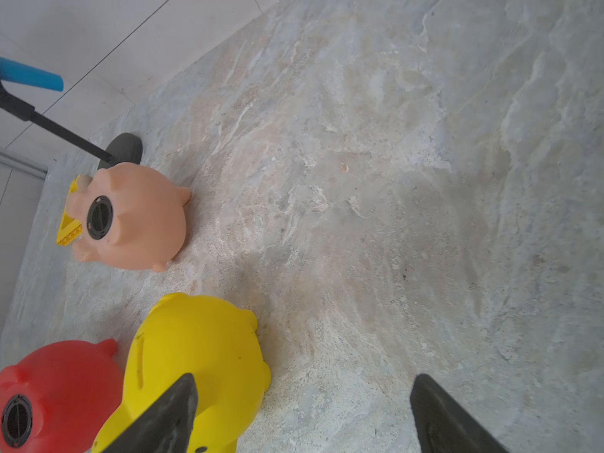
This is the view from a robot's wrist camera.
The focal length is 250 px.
If y coordinates were measured upward from the bottom edge of the photo, which of the red piggy bank seen at (59, 392) or the dark round insert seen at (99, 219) would have the smaller y?
[1] the red piggy bank
[2] the dark round insert
1
Is the claim 'the peach-pink piggy bank seen at (127, 205) is not on the right side of the photo' correct?
[1] no
[2] yes
2
Sorting the dark round insert and the red piggy bank seen at (59, 392) by pixel row counted from the top, smallest first, which ends up first in the list: the dark round insert or the red piggy bank seen at (59, 392)?
[1] the red piggy bank
[2] the dark round insert
2
